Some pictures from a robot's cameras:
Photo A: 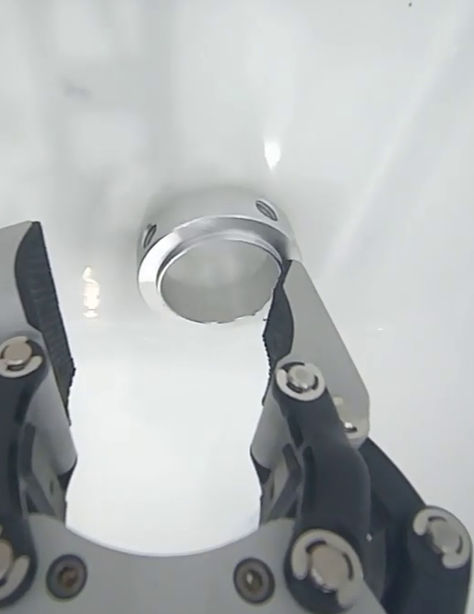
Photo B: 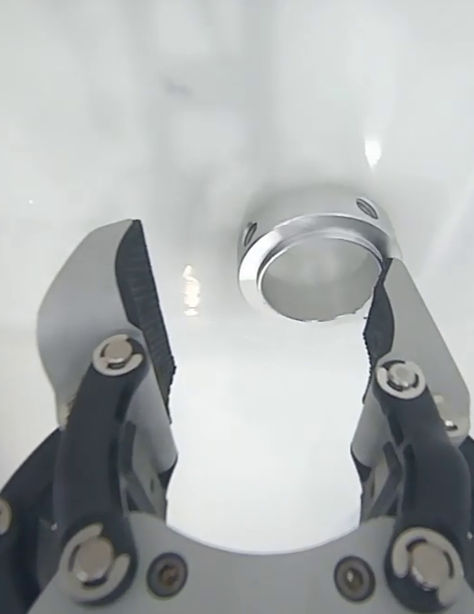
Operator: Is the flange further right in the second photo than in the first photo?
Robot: Yes.
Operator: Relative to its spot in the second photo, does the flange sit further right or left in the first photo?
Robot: Left.
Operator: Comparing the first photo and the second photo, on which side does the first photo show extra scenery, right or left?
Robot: Right.
